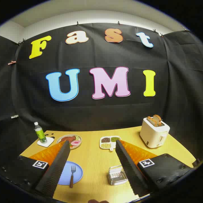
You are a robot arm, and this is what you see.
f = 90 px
(1) What depth does the camera see the yellow wooden worktop at (94, 160) at?
Solution: 12.4 inches.
(2) camera to the surface at (139, 116) distance pls
Solution: 26.0 inches.
(3) What distance is the surface at (132, 86) from the camera at?
Solution: 24.5 inches.
(4) How much farther off is the surface at (52, 117) than the surface at (127, 165)?
Solution: 22.4 inches.
(5) Please estimate how far the yellow wooden worktop at (94, 160) lies from the surface at (140, 61).
Solution: 30.1 inches.
(6) What's the depth of the surface at (140, 61) in this frame?
Solution: 23.2 inches.
(7) How far from the camera would you say the surface at (29, 81) is?
Solution: 23.0 inches.
(8) How far from the camera would you say the surface at (134, 123) is?
Solution: 26.3 inches.
